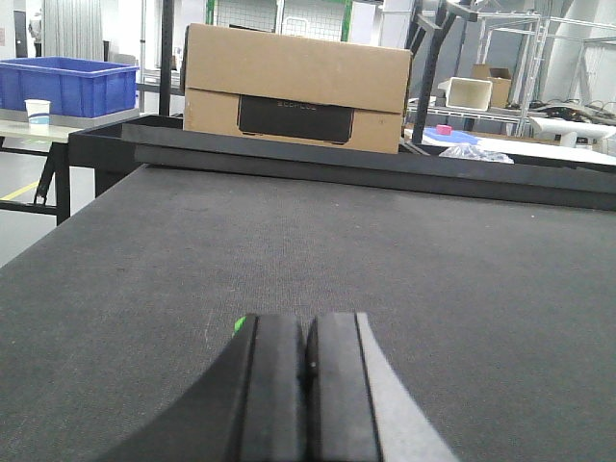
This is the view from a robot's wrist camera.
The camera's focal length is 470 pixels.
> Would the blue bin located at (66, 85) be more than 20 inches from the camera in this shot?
Yep
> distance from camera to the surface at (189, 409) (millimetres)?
77 millimetres
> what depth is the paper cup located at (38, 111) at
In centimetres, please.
131.5 centimetres
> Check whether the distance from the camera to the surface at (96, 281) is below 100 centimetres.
Yep
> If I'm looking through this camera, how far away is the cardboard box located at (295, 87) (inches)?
37.1 inches
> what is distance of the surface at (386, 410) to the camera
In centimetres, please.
8.0 centimetres
